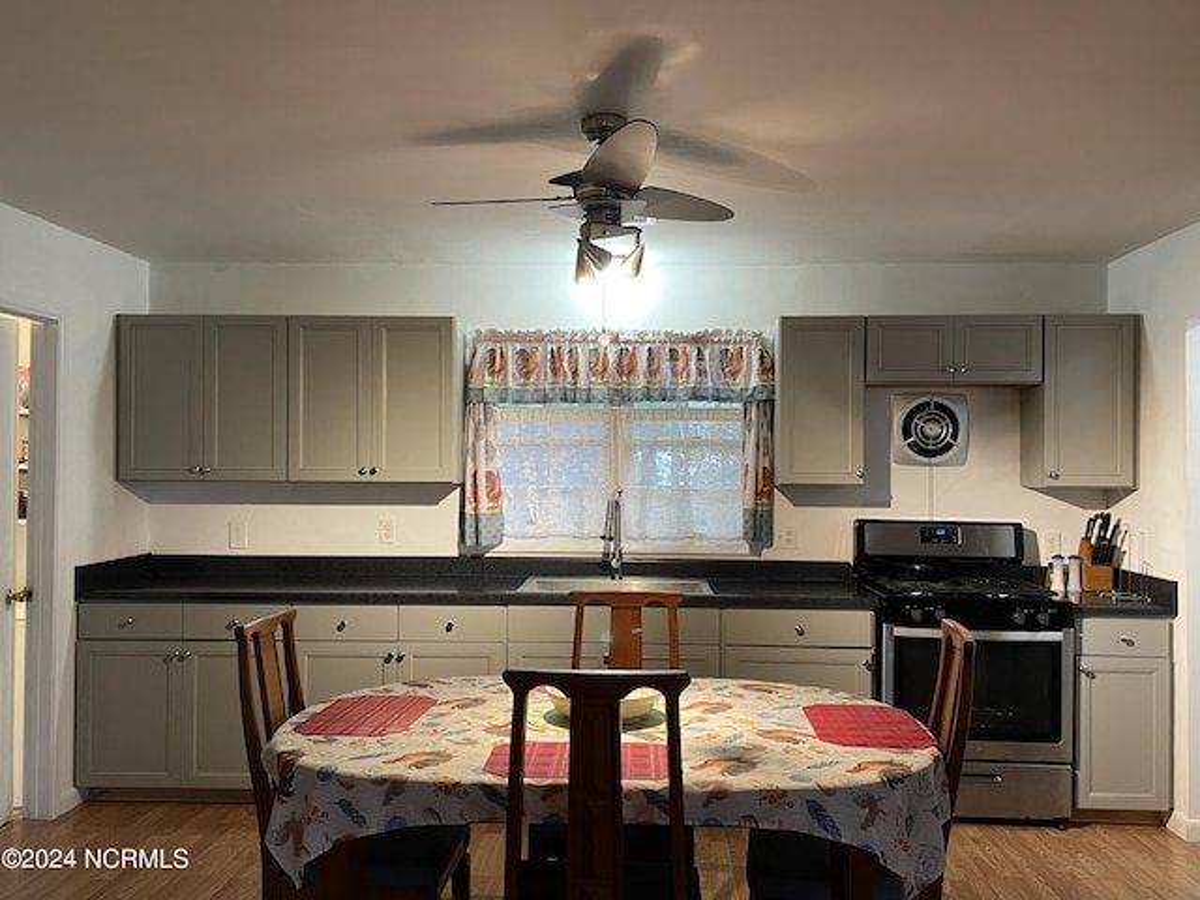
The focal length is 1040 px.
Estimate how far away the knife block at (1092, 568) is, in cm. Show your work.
Opposite edges: (1085, 538), (1090, 593)
True span ≈ 24.2 cm
Span in pixels = √((1090 - 1085)² + (593 - 538)²) = 55 px
Distance from the camera = focal length × true span / span in pixels = 1040 × 24.2 / 55 = 457.6 cm
